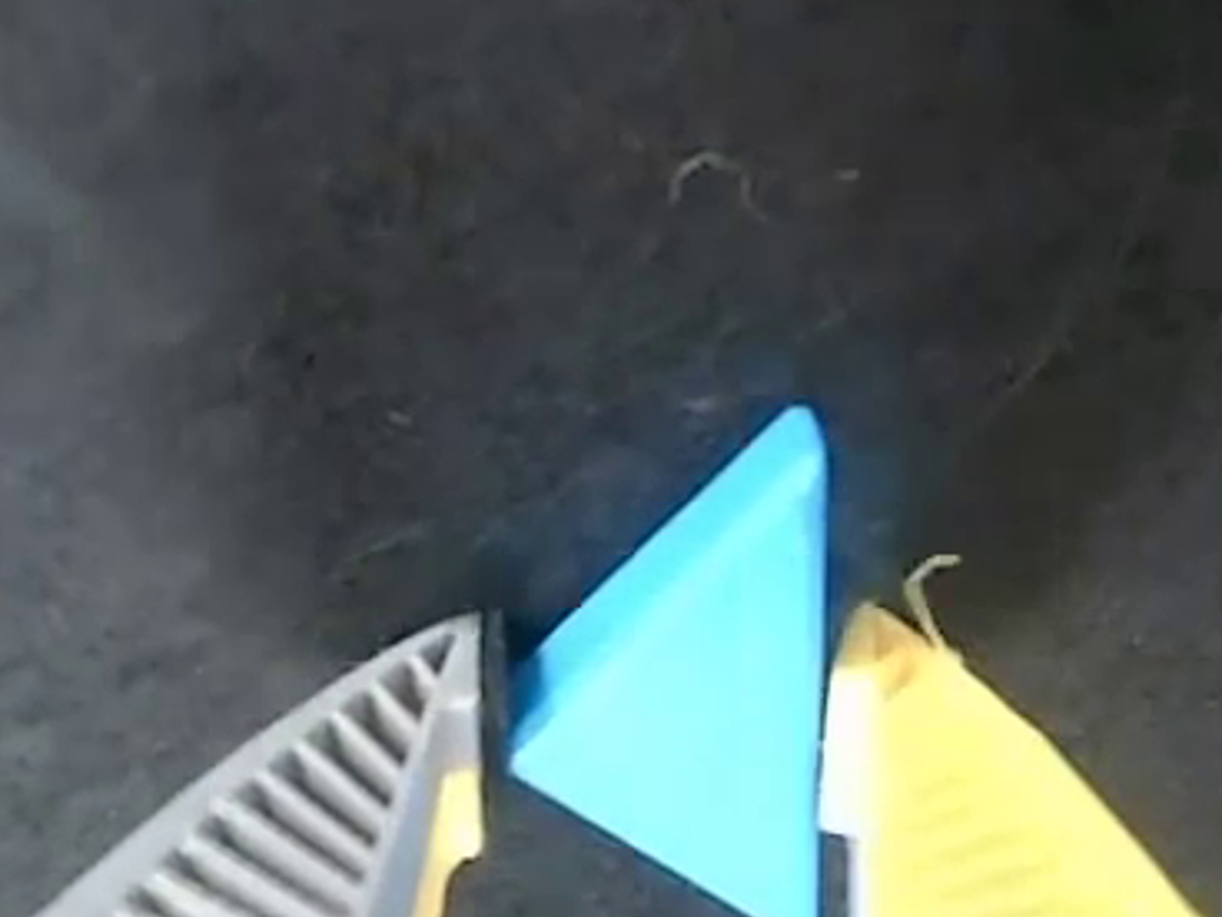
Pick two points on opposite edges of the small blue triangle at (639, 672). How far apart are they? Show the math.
Real span ≈ 2.7 cm
Edge pixels: (514, 669), (823, 678)
Span in the image = √((823 − 514)² + (678 − 669)²) = 309 px
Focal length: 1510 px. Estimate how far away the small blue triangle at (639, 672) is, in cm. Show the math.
Depth = focal length × real span / span in the image = 1510 × 2.7 / 309 = 13.2 cm
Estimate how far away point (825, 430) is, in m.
0.121
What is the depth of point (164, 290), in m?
0.108
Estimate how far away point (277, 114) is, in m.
0.103
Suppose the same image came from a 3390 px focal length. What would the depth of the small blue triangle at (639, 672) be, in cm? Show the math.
Depth = focal length × real span / span in the image = 3390 × 2.7 / 309 = 29.6 cm
